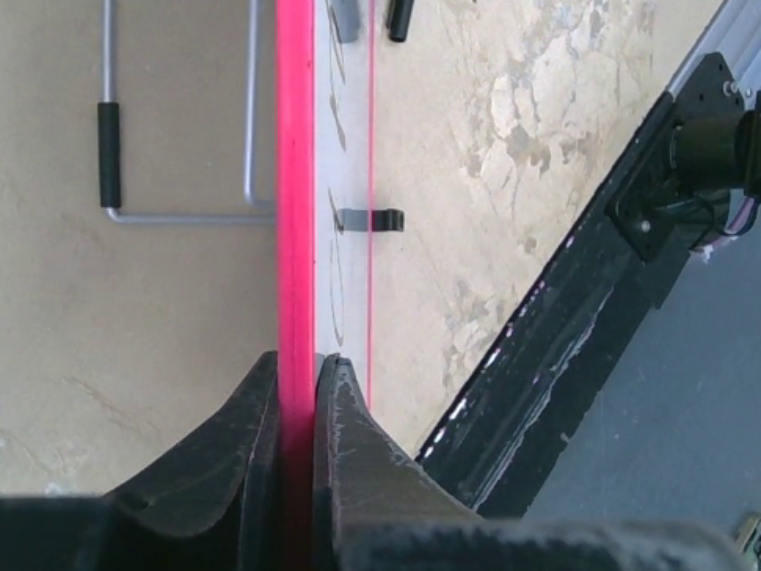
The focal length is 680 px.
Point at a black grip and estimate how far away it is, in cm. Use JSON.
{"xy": [107, 112], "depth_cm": 33.6}
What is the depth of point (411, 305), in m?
0.454
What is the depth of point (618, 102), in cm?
55.0
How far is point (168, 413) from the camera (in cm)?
36.7
